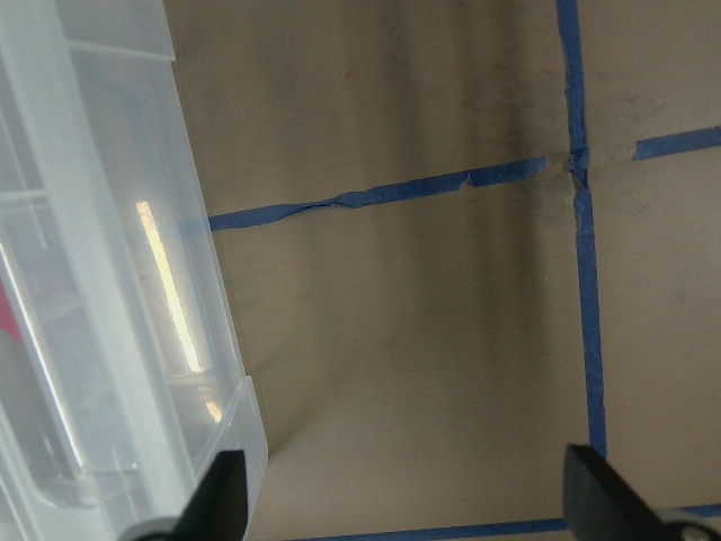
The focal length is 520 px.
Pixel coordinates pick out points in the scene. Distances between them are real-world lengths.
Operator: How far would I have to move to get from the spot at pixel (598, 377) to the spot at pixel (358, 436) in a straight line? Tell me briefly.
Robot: Around 0.155 meters, point to point.
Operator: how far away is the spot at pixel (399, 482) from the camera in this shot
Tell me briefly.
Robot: Close to 0.351 meters.
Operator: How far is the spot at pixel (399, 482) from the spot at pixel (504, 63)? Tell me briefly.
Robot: Just about 0.268 meters.
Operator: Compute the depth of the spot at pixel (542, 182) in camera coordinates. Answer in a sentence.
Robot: I'd say 0.283 meters.
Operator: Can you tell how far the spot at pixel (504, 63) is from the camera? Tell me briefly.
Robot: About 0.267 meters.
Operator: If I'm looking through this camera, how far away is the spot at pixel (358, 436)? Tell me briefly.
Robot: Around 0.343 meters.
